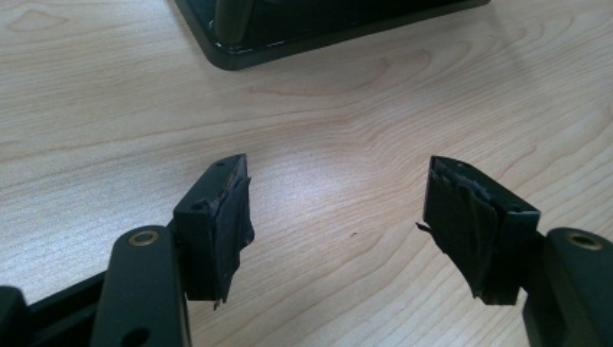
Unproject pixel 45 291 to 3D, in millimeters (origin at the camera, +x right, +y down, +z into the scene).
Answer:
(-90, 40, 107)

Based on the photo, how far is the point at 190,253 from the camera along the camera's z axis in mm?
71

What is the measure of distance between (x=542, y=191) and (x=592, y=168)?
7.0cm

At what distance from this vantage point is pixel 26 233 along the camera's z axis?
0.111 meters

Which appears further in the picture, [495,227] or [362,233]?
[362,233]

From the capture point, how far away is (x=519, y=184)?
210 millimetres

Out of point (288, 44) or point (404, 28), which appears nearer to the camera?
point (288, 44)

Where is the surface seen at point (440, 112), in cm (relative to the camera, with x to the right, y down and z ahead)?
(8.8, -4.1, 20.7)

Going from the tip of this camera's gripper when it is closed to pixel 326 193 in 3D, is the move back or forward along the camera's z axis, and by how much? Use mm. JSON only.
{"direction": "forward", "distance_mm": 46}

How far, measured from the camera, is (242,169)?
9.7cm

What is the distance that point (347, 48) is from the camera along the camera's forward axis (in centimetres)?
19.8

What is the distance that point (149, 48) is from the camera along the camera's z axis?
151mm

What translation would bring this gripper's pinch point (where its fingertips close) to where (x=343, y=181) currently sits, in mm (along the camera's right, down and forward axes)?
(9, 2, 52)

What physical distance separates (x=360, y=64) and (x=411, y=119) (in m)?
0.047

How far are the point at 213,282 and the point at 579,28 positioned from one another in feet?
1.423

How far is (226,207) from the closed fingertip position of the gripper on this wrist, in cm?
4.5

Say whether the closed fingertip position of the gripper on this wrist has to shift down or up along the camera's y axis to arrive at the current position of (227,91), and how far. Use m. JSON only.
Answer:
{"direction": "up", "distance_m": 0.043}

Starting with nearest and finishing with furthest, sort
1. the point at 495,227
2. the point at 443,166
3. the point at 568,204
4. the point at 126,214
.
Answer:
the point at 495,227, the point at 443,166, the point at 126,214, the point at 568,204

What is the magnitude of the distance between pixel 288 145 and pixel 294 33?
0.064m

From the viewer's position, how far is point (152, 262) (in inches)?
2.40

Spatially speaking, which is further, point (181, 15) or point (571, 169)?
point (571, 169)

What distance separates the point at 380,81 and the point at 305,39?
55 mm

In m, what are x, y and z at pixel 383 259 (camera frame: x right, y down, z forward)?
(0.038, 0.043, 0.156)

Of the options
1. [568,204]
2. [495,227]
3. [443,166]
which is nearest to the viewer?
[495,227]

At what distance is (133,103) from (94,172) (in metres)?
0.035

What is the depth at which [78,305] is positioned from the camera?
0.198 feet

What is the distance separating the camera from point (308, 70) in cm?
18.0
